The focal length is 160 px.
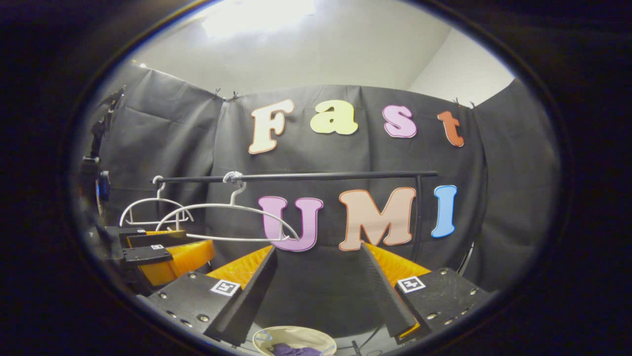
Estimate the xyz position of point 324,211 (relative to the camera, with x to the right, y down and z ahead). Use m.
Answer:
(0.032, 0.146, 0.679)

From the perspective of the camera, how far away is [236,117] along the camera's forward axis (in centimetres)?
82.7

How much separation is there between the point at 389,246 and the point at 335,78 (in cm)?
128.2

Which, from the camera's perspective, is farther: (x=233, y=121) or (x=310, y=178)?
(x=233, y=121)

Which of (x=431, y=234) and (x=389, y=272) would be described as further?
(x=431, y=234)

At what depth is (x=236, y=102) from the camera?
865 millimetres

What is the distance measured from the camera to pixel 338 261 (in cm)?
62.9

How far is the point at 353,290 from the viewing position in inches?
22.87

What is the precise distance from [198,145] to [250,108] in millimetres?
409

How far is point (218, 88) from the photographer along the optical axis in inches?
30.36

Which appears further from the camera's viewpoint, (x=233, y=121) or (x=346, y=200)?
(x=233, y=121)

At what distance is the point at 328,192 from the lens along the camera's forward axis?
68.5 cm

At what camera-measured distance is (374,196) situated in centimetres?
64.9

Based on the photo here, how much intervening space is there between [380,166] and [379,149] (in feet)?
0.323

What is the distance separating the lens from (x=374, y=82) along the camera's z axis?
1004 millimetres

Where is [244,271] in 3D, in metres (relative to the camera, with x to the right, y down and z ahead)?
(-0.056, 0.080, 0.095)

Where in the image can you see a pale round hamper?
(276, 336)

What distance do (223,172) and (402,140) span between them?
0.945 m
